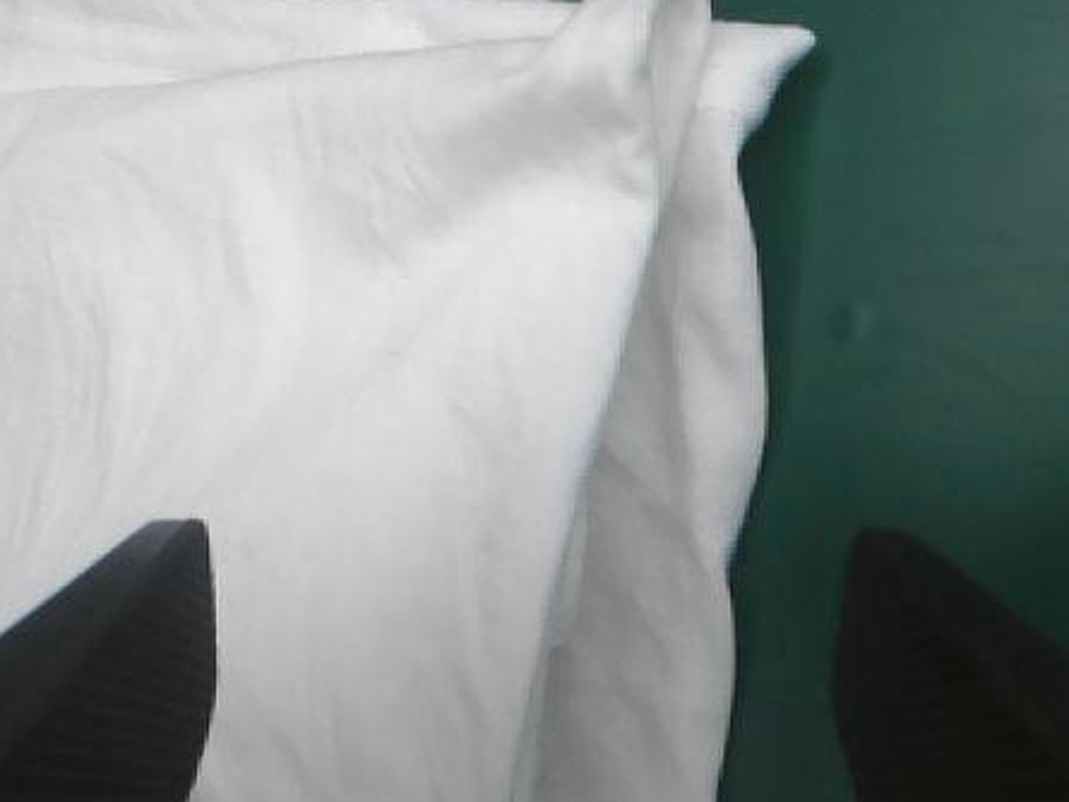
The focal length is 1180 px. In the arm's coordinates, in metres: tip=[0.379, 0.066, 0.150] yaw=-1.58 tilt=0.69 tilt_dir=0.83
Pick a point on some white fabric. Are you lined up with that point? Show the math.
White fabric: pixel (368, 282)
Going straight down, the gripper lands at: (763, 542)
Offset right in the image ≈ -0.074 m
Offset up in the image ≈ 0.042 m
Image right, in the arm's axes = (cos(yaw), sin(yaw)) = (cos(-1.58), sin(-1.58)) = (-0.009, -1.000)
Image up, in the arm's axes = (-sin(yaw), cos(yaw)) = (1.000, -0.009)
Move = offset right × image right + offset up × image up = -0.074 × (-0.009, -1.000) + 0.042 × (1.000, -0.009) = (0.043, 0.074) m
New position = tip + move = (0.379, 0.066) + (0.043, 0.074) = (0.422, 0.140) m
Distance to move = √(0.043² + 0.074²) = 0.086 m
Lined up (within 0.02 m)? 0.086 ≥ 0.02, so no
